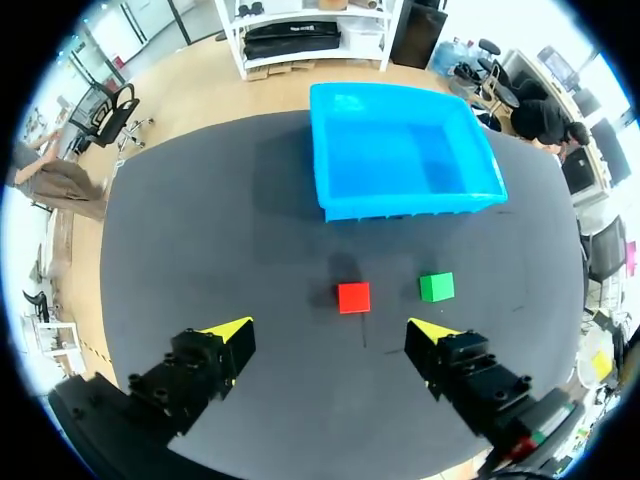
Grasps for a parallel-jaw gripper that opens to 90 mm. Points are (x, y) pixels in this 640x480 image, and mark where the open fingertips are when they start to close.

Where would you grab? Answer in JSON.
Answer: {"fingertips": [[421, 256], [443, 316]]}

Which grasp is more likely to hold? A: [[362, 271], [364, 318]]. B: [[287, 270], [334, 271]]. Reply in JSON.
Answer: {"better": "A", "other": "misses"}

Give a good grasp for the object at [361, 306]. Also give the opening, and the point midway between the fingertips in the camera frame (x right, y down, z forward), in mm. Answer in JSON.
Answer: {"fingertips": [[328, 297], [375, 294]], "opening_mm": 52, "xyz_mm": [24, 56, 222]}

